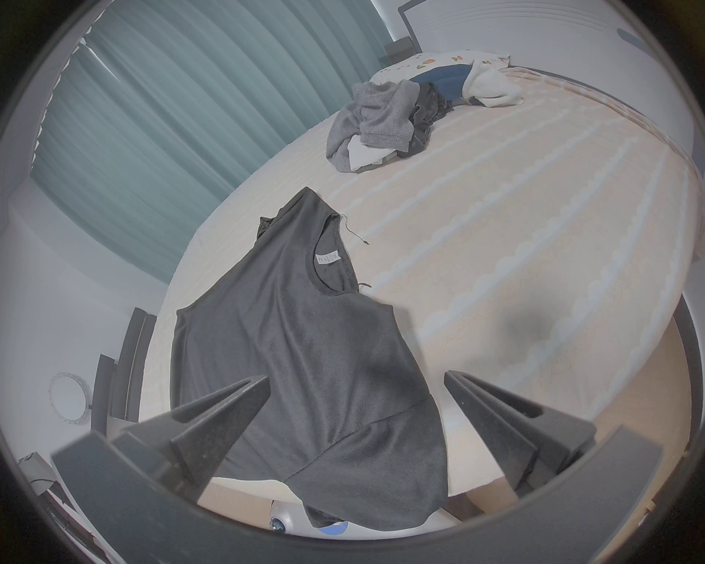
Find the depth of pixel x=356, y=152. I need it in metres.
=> 0.325
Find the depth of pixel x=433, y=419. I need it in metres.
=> 0.116
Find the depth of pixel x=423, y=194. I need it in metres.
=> 0.241
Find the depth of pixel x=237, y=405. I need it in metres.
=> 0.060
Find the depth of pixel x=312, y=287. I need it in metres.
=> 0.248
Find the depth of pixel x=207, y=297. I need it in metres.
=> 0.420
